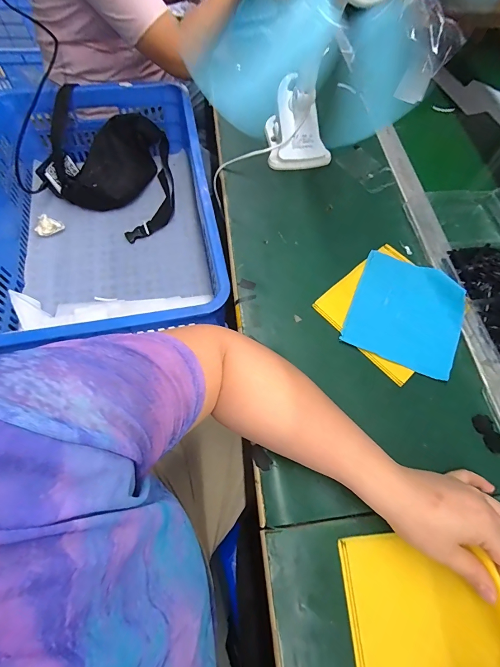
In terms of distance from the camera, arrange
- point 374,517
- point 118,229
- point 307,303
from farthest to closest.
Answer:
point 118,229
point 307,303
point 374,517

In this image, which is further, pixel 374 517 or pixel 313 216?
pixel 313 216

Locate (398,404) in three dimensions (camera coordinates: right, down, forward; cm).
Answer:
(18.1, 8.7, 40.7)

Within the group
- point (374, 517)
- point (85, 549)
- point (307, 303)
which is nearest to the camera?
point (85, 549)

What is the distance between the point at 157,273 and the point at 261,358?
18.16 inches

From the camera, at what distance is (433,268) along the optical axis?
0.49 metres

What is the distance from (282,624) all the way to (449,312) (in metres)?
0.41

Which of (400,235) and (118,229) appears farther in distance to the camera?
(118,229)

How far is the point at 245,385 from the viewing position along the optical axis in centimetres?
33.0

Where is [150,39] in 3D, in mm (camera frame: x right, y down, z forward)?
(-192, -566, 641)

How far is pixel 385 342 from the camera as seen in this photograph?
44.3cm

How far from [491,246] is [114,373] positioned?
555 millimetres

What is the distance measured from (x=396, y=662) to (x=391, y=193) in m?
0.60

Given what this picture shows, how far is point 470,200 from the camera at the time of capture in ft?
1.85

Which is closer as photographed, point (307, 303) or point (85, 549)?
point (85, 549)

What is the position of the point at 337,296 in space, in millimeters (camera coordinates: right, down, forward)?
(122, -52, 467)

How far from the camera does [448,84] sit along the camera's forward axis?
2.341 ft

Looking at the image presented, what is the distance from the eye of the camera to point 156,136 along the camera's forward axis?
32.56 inches

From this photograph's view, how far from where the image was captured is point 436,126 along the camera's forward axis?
0.67 meters

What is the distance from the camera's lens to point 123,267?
2.353 ft

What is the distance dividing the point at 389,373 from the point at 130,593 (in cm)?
34.8

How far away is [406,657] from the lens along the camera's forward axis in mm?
301

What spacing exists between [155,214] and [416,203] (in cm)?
55.3
